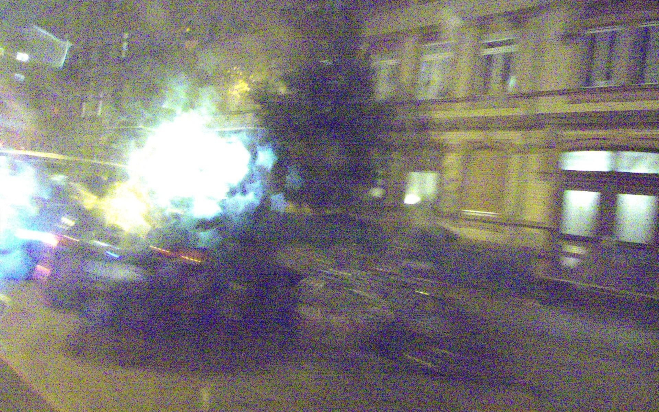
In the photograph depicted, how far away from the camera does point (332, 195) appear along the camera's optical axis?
9.43 metres

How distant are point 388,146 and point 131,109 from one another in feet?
57.1

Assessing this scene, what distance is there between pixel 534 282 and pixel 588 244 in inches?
124

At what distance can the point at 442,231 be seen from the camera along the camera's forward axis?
889 centimetres

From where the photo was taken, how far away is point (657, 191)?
859 centimetres

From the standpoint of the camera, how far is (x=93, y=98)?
78.3 ft

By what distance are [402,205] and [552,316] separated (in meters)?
6.34

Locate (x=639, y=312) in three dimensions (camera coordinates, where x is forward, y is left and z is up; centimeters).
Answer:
(678, -618, -187)

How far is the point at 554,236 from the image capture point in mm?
9618

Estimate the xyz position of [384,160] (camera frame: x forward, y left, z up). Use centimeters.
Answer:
(1177, -185, 183)

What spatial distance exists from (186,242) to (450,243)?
7.37 m

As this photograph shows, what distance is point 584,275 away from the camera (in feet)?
30.4

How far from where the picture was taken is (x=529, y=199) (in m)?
9.78

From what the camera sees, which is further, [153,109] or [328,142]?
[153,109]

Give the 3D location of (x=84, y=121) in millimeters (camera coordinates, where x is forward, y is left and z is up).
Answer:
(24243, 17662, 6499)

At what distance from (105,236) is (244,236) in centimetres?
155

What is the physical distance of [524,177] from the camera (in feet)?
32.5

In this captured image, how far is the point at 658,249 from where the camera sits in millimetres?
8528

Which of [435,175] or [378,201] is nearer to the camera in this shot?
[378,201]

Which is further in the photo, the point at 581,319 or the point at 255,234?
the point at 581,319

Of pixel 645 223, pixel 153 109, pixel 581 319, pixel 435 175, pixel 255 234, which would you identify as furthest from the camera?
pixel 153 109

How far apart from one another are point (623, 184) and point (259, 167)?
33.0ft

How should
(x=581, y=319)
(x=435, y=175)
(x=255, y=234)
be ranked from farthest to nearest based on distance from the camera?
(x=435, y=175) → (x=581, y=319) → (x=255, y=234)
